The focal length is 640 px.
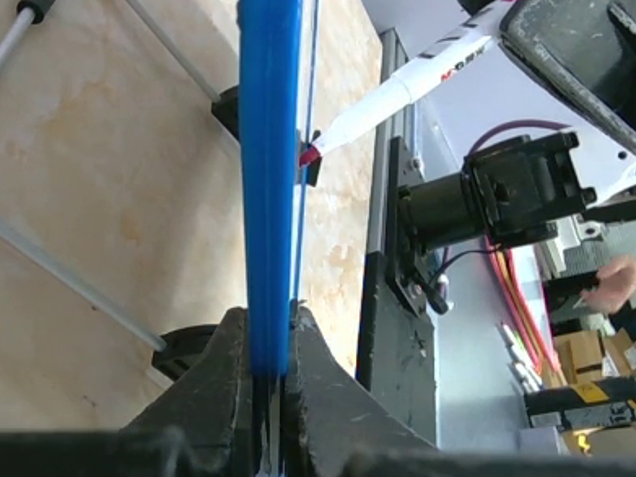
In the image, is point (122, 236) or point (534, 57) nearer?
point (534, 57)

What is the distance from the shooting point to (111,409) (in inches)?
8.66

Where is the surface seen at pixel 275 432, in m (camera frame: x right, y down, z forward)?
(-0.005, 0.024, 0.078)

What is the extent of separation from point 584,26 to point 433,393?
40.6 cm

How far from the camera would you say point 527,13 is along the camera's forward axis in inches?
6.76

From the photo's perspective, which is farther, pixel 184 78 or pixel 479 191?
pixel 479 191

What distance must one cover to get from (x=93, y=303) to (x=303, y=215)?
7.82 inches

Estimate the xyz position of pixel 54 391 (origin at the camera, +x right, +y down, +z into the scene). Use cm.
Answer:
(-8.6, 5.0, 19.9)

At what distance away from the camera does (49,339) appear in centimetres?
20.3

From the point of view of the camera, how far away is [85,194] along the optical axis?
0.236 metres

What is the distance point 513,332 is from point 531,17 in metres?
0.800

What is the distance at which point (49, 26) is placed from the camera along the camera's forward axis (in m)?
0.241

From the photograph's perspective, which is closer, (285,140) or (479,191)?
(285,140)

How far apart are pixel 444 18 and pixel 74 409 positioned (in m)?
0.704

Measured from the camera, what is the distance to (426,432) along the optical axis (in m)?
0.504

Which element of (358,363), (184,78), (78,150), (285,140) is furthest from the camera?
(358,363)

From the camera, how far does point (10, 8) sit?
0.225 meters

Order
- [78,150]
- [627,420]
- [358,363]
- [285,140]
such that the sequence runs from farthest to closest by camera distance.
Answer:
1. [627,420]
2. [358,363]
3. [78,150]
4. [285,140]

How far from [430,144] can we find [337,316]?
446mm

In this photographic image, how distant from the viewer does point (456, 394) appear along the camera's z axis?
1.993 ft

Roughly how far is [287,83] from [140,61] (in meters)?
0.249

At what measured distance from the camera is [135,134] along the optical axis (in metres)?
0.275

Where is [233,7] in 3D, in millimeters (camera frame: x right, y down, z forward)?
(-54, -148, 403)
